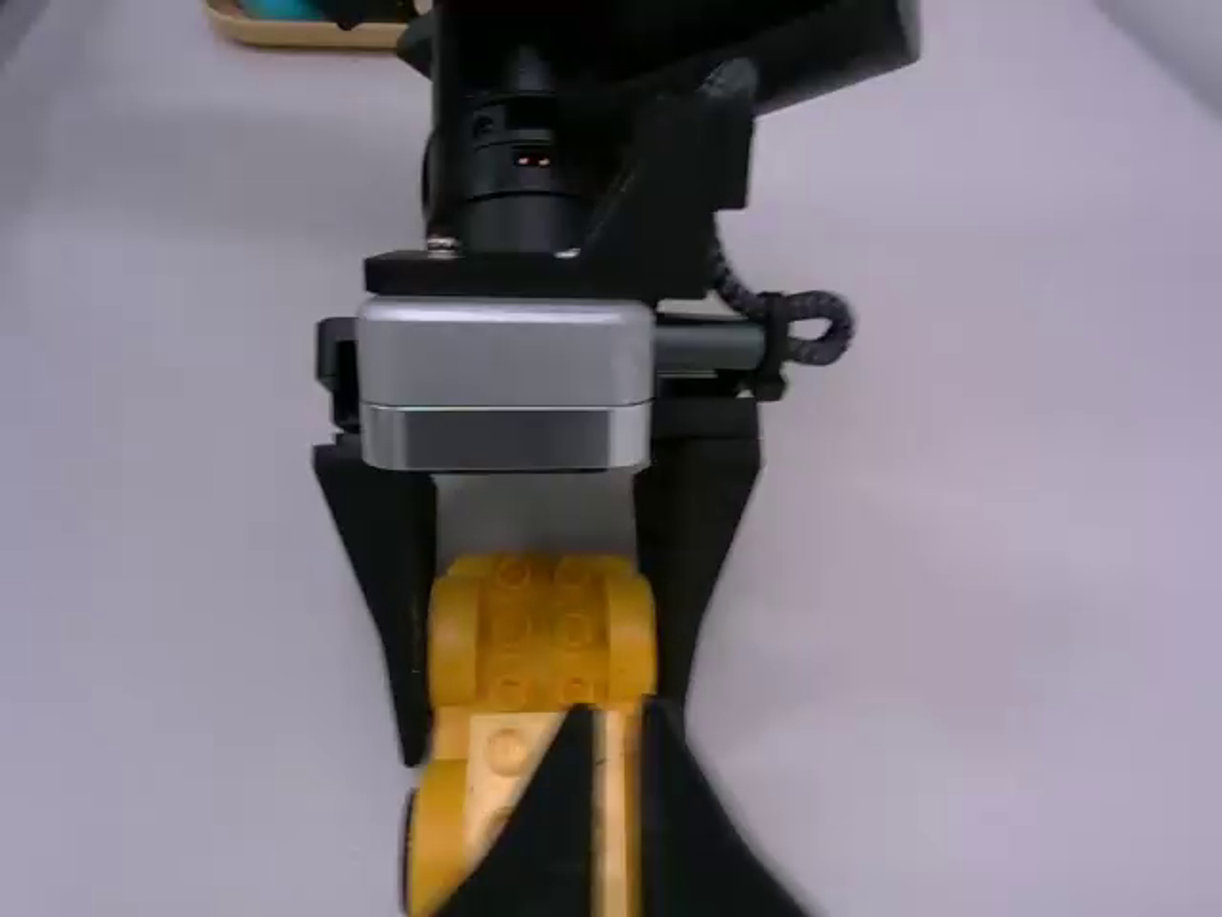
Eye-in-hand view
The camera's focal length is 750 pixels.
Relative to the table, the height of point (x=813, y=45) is 0.133 m.
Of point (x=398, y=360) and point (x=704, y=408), point (x=398, y=360) is higher.
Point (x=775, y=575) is 0.000 m above the table.
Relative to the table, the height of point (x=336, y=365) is 0.080 m.
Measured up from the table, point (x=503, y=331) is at 0.127 m.
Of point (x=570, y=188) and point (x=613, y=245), point (x=613, y=245) is higher.
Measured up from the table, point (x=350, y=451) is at 0.072 m.
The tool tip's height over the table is 0.106 m.
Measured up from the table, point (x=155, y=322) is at 0.000 m.
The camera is 0.203 m above the table.
